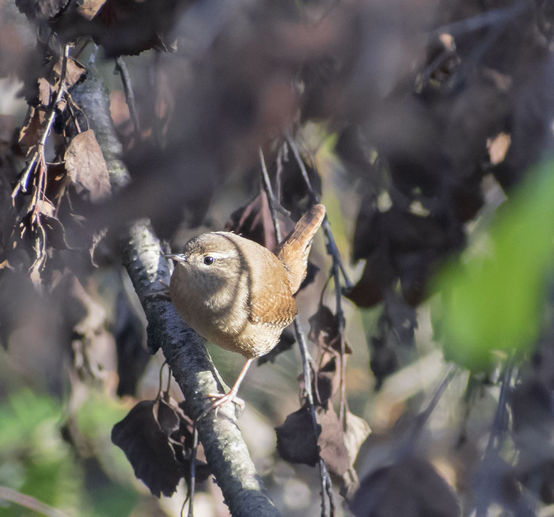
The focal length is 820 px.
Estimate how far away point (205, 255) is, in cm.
36.8
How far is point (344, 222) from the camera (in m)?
0.535
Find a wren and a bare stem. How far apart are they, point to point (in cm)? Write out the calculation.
Wren: pixel (242, 290), depth ~ 37.5 cm
Bare stem: pixel (326, 222), depth ~ 34.4 cm
Difference in the image plane ~ 4.7 cm
Depth difference = 37.5 - 34.4 = 3.1 cm
Total distance = sqrt(difference in the image plane**2 + depth difference**2) = sqrt(4.7**2 + 3.1**2) = 5.6 cm
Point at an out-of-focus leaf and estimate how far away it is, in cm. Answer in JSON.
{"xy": [405, 492], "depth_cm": 27.0}
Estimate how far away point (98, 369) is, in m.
0.337
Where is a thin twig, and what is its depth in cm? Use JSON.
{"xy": [304, 351], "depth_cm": 31.8}
